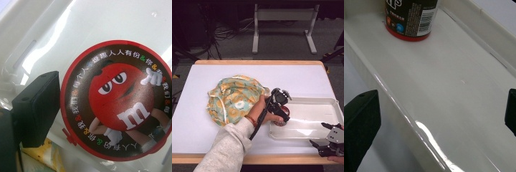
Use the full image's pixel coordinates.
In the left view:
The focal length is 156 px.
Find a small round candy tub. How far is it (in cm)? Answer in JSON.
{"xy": [118, 99], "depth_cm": 7.7}
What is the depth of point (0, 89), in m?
0.13
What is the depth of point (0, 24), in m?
0.12
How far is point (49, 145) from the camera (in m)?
0.13
